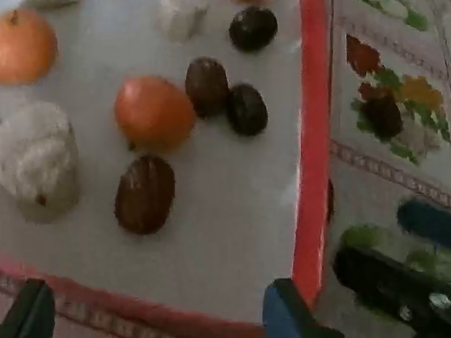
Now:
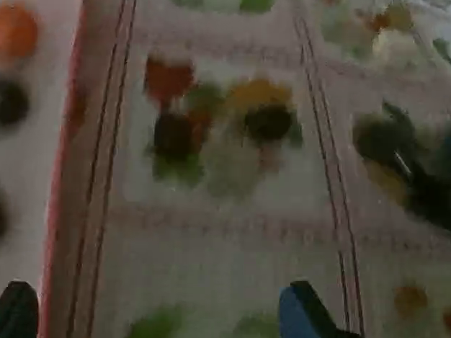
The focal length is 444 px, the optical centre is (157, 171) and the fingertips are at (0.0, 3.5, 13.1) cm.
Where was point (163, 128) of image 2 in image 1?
[363, 92]
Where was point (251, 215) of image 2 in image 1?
[419, 180]
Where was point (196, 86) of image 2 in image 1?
[381, 70]
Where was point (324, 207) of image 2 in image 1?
out of view
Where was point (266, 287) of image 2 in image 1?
[428, 235]
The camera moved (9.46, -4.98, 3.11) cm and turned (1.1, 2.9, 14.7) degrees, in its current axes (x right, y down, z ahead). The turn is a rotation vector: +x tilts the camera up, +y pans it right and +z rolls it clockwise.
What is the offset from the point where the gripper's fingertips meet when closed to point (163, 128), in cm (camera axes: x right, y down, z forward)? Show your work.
In image 1: (363, 92)
Lens distortion: too large to triangulate
Depth by eye ~ 22.4 cm
Right of the camera = (x - centre x) * depth / focal length = (163 - 157) * 22.4 / 444 = 0.3 cm
Down from the camera = (y - centre y) * depth / focal length = (128 - 171) * 22.4 / 444 = -2.2 cm
From the fingertips = (right, down, depth) - fingertips = (0.3, -2.2, 22.4) - (0.0, 3.5, 13.1) = (0.3, -5.7, 9.3) cm
Between the fingers? no
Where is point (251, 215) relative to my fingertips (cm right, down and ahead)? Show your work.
In image 1: (419, 180)
Lens distortion: too large to triangulate
Depth by eye ~ 20.3 cm
Right of the camera = (x - centre x) * depth / focal length = (251 - 157) * 20.3 / 444 = 4.3 cm
Down from the camera = (y - centre y) * depth / focal length = (215 - 171) * 20.3 / 444 = 2.0 cm
From the fingertips = (right, down, depth) - fingertips = (4.3, 2.0, 20.3) - (0.0, 3.5, 13.1) = (4.3, -1.5, 7.2) cm
Between the fingers? no
